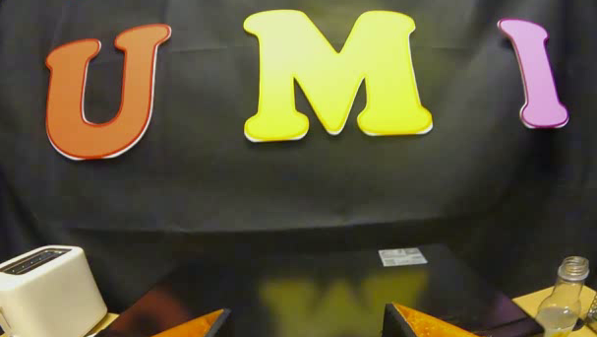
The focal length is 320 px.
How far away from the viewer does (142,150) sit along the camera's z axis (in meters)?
0.520

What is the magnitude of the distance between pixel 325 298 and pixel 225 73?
1.506ft

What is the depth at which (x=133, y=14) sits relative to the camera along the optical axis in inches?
20.55

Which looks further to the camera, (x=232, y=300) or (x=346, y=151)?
(x=346, y=151)

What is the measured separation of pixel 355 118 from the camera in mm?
534

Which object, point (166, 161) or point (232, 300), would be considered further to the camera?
point (166, 161)

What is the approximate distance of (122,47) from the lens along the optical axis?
0.519 meters

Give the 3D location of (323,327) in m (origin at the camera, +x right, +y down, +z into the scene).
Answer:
(0.016, 0.123, 0.189)

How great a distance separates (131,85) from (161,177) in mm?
214

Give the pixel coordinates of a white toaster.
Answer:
(33, 296)

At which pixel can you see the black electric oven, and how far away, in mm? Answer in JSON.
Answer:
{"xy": [324, 291], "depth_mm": 245}

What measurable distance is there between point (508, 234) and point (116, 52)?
901mm

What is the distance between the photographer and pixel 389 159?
528mm

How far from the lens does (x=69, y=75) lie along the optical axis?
50.4cm

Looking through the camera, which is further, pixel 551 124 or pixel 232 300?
pixel 551 124

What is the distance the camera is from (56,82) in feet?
1.637

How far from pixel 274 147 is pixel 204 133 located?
128 millimetres

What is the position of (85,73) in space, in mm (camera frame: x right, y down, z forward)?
(-441, -225, 511)

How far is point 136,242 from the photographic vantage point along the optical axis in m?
0.511
